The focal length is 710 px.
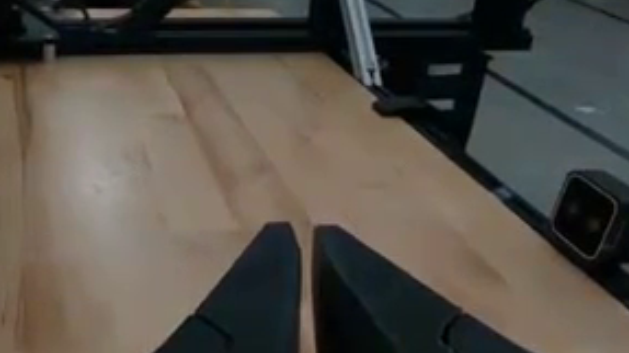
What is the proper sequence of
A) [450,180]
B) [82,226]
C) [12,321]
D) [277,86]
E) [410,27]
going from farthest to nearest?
1. [410,27]
2. [277,86]
3. [450,180]
4. [82,226]
5. [12,321]

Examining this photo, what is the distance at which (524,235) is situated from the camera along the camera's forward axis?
0.489 m

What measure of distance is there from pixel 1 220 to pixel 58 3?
387mm

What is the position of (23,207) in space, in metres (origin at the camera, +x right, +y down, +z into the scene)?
(-0.182, 0.019, 0.428)

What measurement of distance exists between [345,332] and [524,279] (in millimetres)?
378

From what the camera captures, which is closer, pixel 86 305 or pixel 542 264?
pixel 86 305

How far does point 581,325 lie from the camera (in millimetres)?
404

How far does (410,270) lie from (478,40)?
525 mm

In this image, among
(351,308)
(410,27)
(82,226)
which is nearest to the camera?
(351,308)

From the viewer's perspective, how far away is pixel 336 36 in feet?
2.629

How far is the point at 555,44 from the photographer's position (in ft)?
13.951

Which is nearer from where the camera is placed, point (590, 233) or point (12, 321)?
point (12, 321)

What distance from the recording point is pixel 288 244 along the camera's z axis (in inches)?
3.89

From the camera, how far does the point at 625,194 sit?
44.2cm

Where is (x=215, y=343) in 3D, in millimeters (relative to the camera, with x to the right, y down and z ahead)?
(-10, 16, 68)

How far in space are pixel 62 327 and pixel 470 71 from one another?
0.670m

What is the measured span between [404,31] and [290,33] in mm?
148

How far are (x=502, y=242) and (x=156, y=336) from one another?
24.1 cm

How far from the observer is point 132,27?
0.744 metres

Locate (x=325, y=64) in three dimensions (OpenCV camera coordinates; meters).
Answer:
(0.010, -0.122, 0.774)

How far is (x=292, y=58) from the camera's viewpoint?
786 millimetres

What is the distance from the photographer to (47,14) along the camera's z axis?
27.78 inches

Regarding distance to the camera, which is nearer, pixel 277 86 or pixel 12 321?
pixel 12 321
